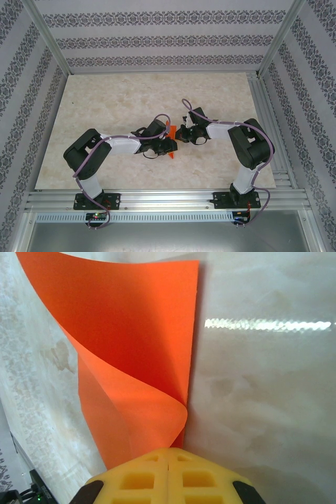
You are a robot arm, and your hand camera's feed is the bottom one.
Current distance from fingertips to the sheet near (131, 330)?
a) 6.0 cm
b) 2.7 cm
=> a
